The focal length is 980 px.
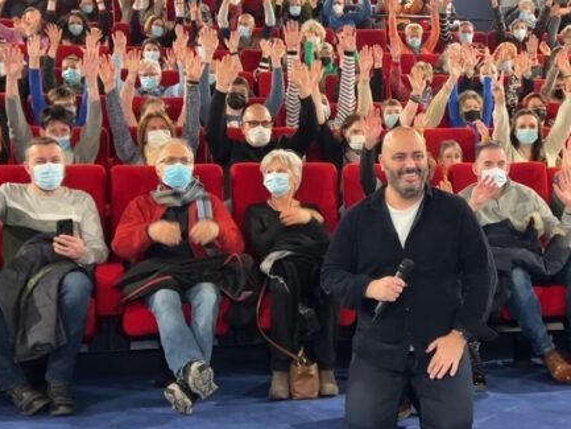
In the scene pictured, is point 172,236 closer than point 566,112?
Yes

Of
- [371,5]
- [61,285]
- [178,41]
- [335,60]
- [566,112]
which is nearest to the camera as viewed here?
[61,285]

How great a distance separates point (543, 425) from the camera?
9.47 ft

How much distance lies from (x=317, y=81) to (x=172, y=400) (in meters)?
1.86

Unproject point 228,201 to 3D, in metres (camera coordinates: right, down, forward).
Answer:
(-0.23, -0.05, 4.04)

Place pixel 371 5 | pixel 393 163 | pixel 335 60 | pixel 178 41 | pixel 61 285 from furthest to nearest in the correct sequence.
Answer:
pixel 371 5
pixel 335 60
pixel 178 41
pixel 61 285
pixel 393 163

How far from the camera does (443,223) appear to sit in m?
2.73

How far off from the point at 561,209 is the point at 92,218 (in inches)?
70.4

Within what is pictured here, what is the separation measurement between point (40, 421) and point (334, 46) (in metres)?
5.00

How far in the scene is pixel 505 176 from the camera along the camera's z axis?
3.65m

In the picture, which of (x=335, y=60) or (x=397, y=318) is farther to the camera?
(x=335, y=60)

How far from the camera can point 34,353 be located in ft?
10.5

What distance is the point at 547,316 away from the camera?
3680mm

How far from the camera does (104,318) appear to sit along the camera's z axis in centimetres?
354

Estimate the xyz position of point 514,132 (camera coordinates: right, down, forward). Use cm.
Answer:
(107, -38, 450)

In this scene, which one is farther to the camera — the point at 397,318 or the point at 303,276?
the point at 303,276

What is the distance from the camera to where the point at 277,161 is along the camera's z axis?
3.58 meters

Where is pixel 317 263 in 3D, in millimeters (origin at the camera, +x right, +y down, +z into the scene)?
(114, 171, 3458)

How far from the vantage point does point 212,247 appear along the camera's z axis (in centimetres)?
354

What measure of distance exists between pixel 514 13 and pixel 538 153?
5.38 meters

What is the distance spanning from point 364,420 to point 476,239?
59cm

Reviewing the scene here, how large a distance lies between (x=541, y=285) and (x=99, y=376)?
1.70m

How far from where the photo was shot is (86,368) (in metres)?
3.82
